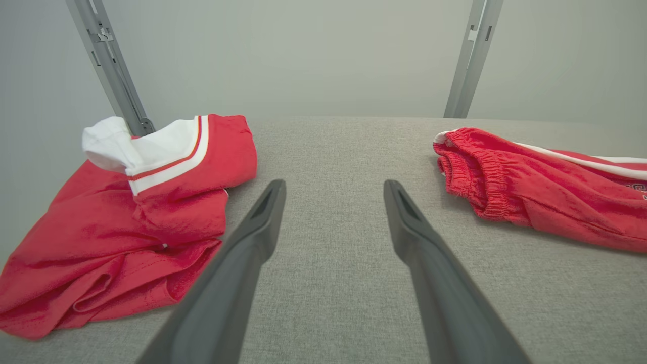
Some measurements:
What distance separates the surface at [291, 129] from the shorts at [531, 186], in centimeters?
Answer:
32.5 cm.
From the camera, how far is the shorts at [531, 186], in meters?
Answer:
0.209 m.
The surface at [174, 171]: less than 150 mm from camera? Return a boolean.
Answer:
False
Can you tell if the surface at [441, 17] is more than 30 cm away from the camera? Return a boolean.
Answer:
True
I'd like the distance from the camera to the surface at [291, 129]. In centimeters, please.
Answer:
41.8 cm.
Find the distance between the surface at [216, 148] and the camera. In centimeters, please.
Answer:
27.4 cm.
